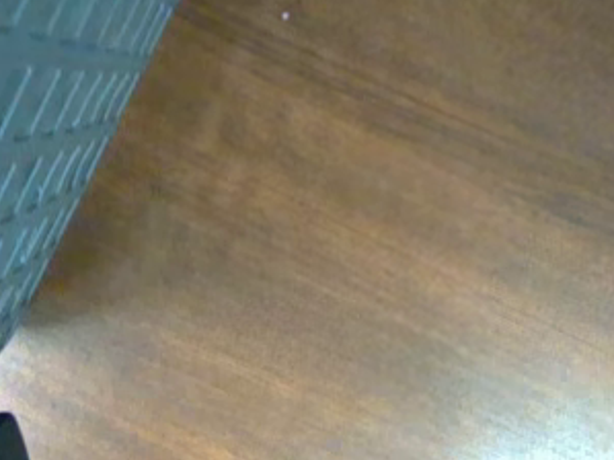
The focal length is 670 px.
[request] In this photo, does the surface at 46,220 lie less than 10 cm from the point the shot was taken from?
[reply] No.
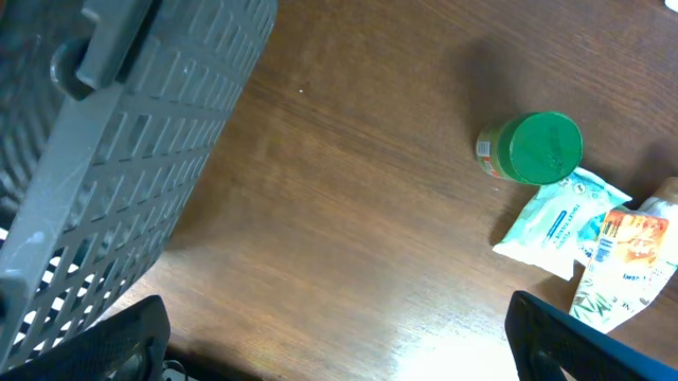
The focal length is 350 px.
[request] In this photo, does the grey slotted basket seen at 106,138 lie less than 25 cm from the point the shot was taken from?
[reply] Yes.
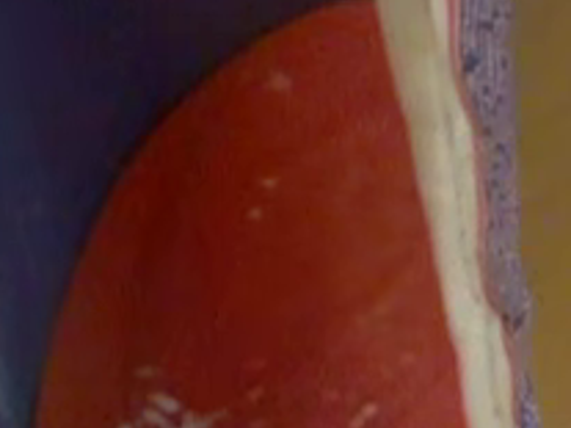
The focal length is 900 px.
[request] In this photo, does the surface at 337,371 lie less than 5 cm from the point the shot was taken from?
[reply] No.
